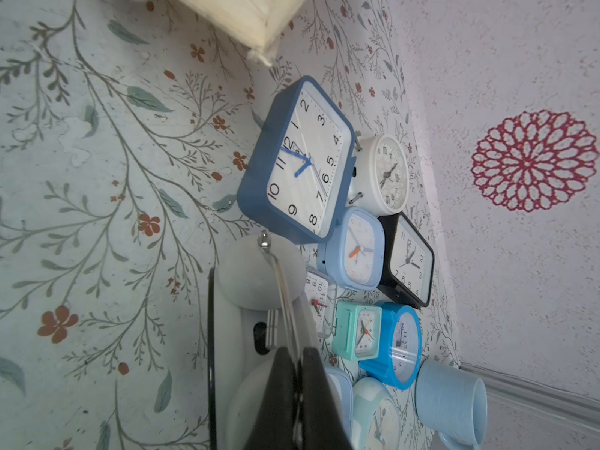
depth from camera for the spot at x=328, y=392
Use millimetres. Digits only. -> 72
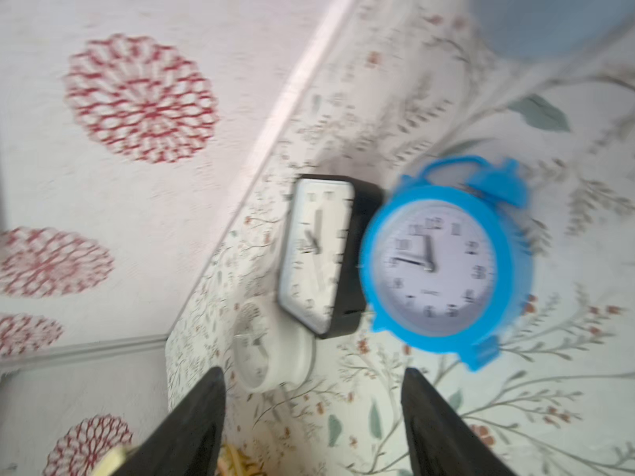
depth from camera for the spot at x=560, y=340
Use millimetres. Digits only. -> 158
